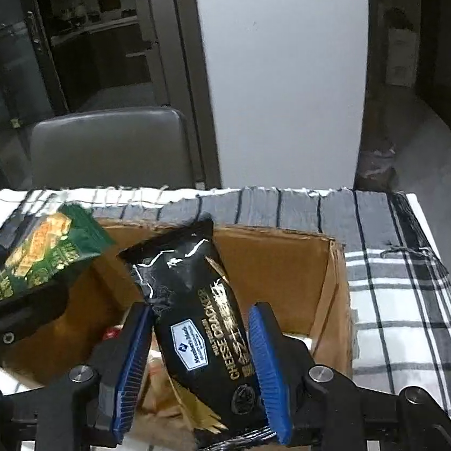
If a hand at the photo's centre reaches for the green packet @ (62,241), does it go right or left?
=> left
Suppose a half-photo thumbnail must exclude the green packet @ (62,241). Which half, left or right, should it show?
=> right
